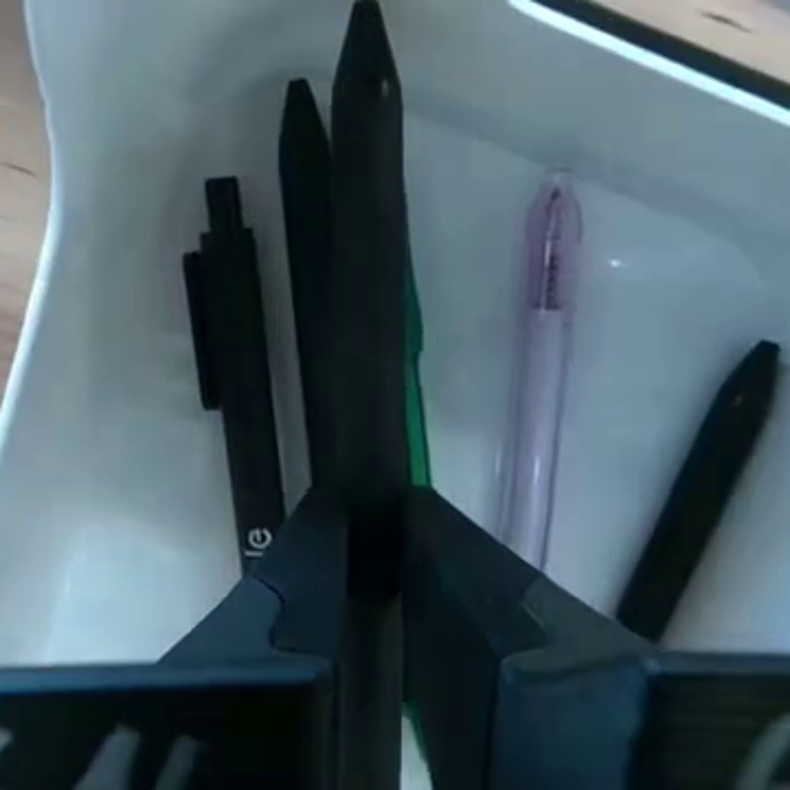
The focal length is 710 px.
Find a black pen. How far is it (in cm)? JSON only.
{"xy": [718, 457], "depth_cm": 15.1}
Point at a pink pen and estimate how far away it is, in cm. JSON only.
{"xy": [556, 229], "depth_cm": 14.2}
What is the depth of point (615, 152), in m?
0.14
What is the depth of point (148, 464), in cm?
15.0
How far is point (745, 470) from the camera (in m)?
0.15
